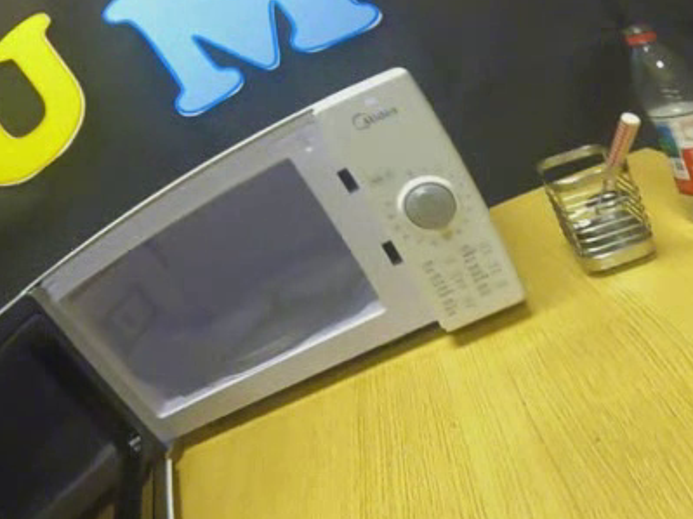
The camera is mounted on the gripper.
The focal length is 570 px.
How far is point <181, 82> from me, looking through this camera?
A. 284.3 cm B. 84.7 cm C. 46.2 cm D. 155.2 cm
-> B.
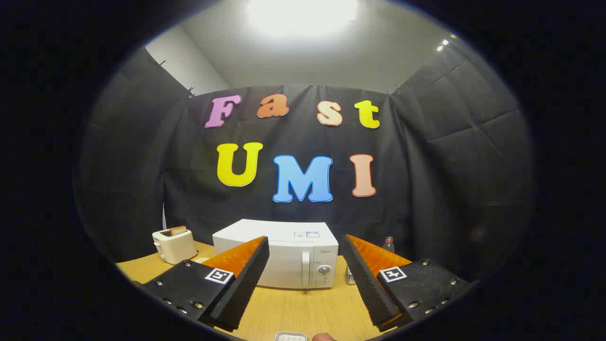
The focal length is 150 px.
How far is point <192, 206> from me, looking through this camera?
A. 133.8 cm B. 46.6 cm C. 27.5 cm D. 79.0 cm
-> D.
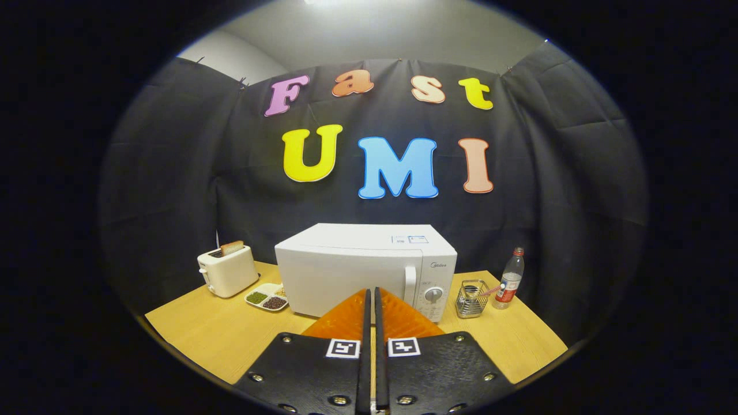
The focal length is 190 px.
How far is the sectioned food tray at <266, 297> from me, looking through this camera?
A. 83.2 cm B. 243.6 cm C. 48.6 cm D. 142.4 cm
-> C.
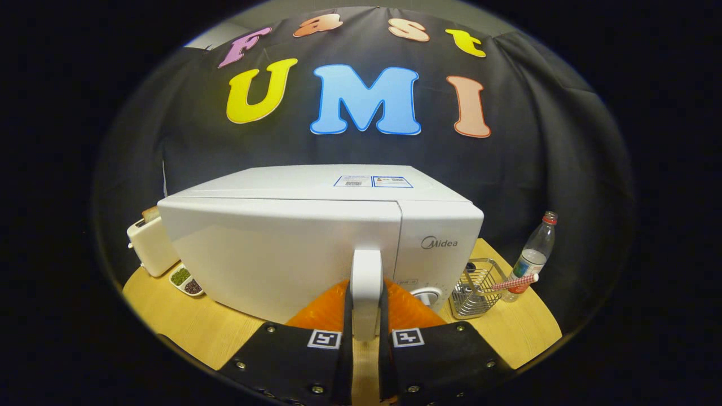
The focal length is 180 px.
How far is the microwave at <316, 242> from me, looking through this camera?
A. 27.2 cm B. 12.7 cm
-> B.
